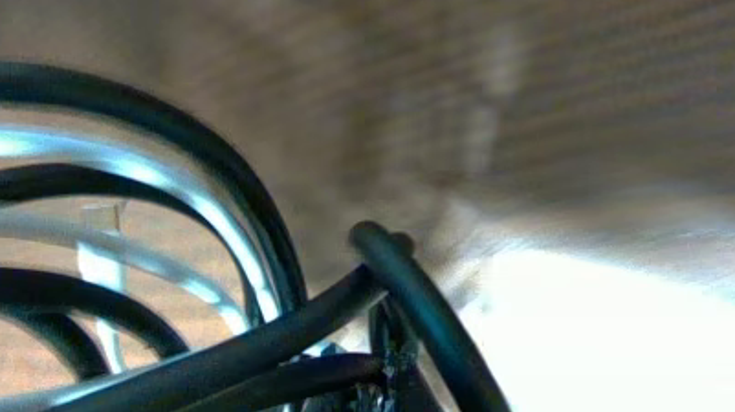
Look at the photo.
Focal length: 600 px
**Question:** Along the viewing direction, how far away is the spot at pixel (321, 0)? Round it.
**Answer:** Estimated at 15 centimetres.

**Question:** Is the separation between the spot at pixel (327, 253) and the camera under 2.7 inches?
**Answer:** No

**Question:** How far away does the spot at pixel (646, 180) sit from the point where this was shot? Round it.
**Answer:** Roughly 12 centimetres.

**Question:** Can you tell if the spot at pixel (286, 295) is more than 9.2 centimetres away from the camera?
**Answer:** Yes

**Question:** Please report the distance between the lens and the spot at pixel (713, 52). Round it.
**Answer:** 11 centimetres or so.

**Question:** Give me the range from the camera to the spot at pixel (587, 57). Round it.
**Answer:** It's roughly 12 centimetres from the lens.

